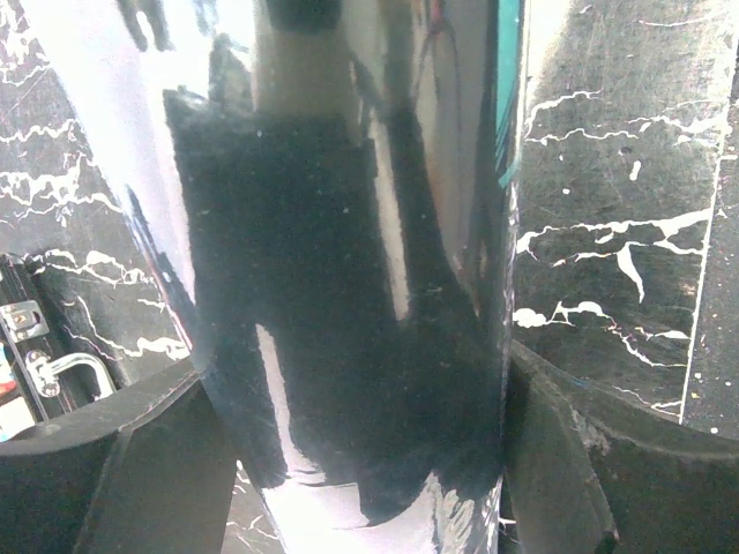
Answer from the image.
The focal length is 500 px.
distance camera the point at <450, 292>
approximately 7.6 centimeters
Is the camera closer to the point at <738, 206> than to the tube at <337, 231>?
no
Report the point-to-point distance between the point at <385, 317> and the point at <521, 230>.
approximately 15.7 centimeters
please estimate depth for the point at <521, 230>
approximately 21.5 centimeters
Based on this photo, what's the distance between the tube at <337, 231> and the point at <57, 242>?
approximately 38.7 centimeters
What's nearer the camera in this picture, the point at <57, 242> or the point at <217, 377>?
the point at <217, 377>
